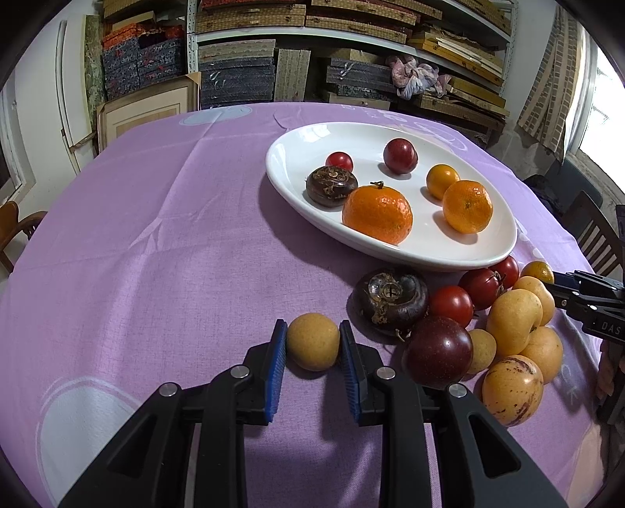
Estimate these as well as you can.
How much further away from here is the spot at (473, 101) than the white oval plate at (390, 250)? Use cm.
80.4 cm
Need depth of the small tan round fruit at (312, 341) from the camera. Use cm.
10.4 cm
The white oval plate at (390, 250) and the small tan round fruit at (312, 341): distance? Use cm.
6.6 cm
Camera-to-spot at (227, 229) range? Use cm.
18.1 cm
Looking at this photo, is the spot at (480, 438) or the spot at (393, 186) farther from where the picture was taken?
the spot at (393, 186)
